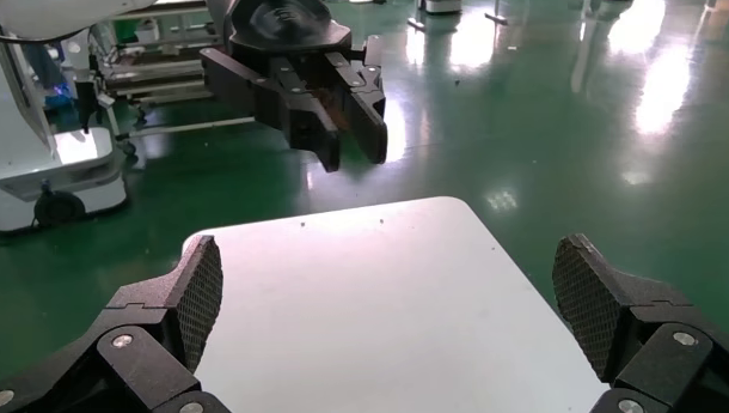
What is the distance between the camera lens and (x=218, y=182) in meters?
2.462

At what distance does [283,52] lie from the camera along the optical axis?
0.291 m

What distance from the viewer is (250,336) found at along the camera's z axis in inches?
26.87

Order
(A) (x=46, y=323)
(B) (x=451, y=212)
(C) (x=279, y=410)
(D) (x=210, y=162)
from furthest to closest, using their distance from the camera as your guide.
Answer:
(D) (x=210, y=162) → (A) (x=46, y=323) → (B) (x=451, y=212) → (C) (x=279, y=410)

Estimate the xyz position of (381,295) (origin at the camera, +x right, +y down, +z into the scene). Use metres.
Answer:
(0.024, 0.125, 0.735)

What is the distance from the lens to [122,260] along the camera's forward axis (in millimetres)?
1974

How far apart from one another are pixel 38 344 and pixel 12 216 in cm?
79.1

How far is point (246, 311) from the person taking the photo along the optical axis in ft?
2.371

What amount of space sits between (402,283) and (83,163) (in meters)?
1.891

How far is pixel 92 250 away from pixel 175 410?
2221mm

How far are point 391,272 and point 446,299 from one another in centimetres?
9.6

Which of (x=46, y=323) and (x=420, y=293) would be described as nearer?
(x=420, y=293)

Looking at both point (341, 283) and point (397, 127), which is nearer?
point (341, 283)

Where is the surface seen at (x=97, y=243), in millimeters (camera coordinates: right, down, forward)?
(-1083, 151, 2073)

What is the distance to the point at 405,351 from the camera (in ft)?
2.144

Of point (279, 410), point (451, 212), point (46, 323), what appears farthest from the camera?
point (46, 323)

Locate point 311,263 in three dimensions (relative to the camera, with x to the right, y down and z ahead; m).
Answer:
(-0.082, 0.089, 0.800)

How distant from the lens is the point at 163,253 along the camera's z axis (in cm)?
200.3

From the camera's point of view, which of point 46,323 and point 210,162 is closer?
point 46,323

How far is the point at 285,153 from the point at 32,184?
112.8 cm

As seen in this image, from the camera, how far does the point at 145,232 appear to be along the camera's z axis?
6.976 ft

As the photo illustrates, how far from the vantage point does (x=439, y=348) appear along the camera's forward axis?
0.655m

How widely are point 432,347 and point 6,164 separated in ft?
6.960
